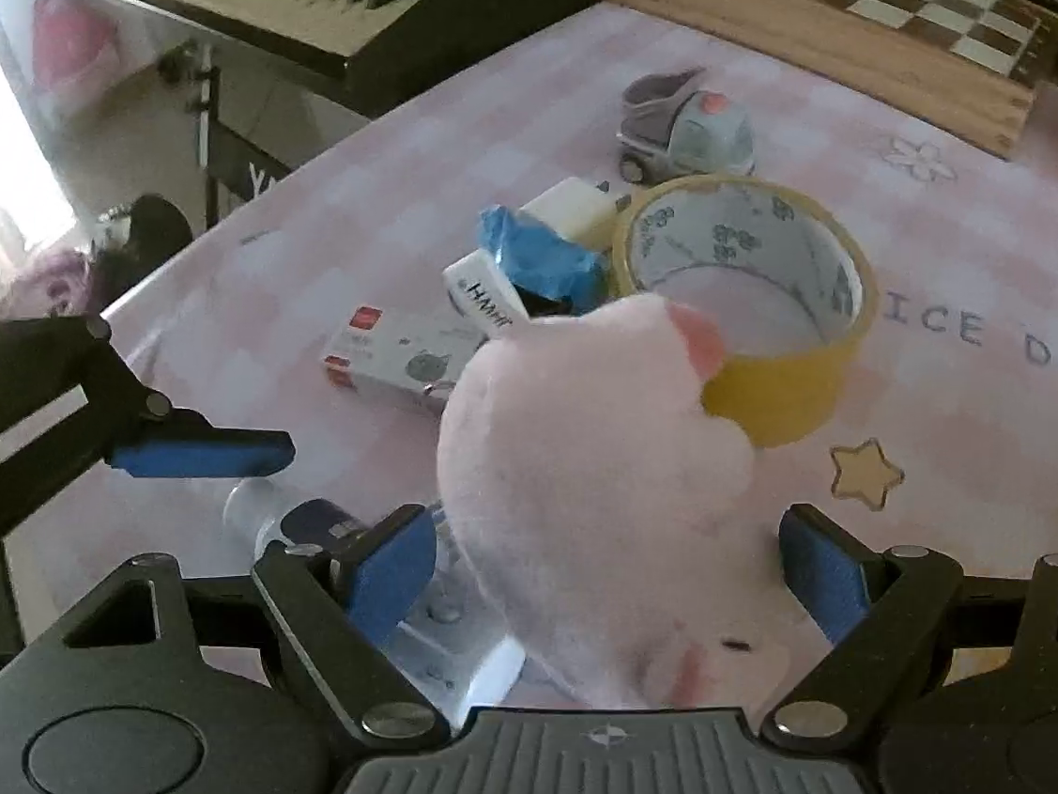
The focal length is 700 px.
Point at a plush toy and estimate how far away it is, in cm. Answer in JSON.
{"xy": [602, 468], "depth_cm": 11.4}
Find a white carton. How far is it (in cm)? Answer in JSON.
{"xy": [405, 355], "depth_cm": 23.2}
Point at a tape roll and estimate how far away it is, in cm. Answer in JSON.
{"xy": [752, 289], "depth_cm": 26.3}
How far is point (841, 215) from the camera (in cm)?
29.4
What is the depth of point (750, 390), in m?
0.200
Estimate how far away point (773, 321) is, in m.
0.254
